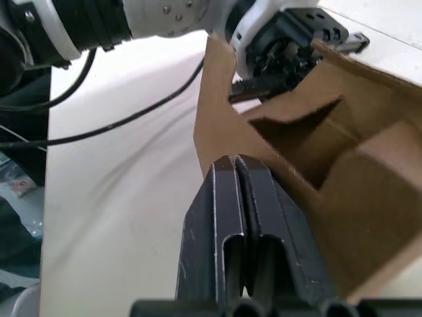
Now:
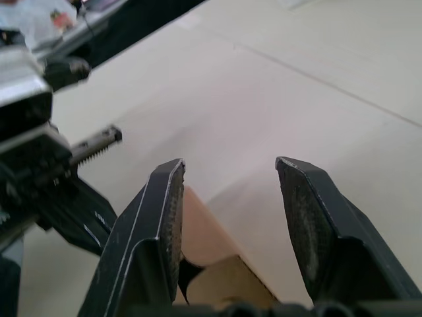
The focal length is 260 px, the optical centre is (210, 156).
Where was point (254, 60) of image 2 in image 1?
hidden
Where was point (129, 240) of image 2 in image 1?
on the gripper
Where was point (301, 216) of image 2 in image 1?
on the gripper
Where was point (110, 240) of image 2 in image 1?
on the gripper
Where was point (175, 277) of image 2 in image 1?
on the gripper
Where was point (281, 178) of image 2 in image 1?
on the gripper
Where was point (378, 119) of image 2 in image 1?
out of view
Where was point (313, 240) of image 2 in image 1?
on the gripper
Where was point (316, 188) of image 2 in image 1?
on the gripper
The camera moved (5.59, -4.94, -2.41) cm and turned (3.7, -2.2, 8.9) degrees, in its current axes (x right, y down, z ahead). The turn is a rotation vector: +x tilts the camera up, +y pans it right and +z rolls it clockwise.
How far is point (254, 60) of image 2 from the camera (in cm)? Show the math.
In image 1: hidden, so can't triangulate
Depth ≈ 34.7 cm
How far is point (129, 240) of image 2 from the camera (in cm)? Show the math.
In image 1: it moves with the camera, so can't triangulate
Depth ≈ 5.9 cm
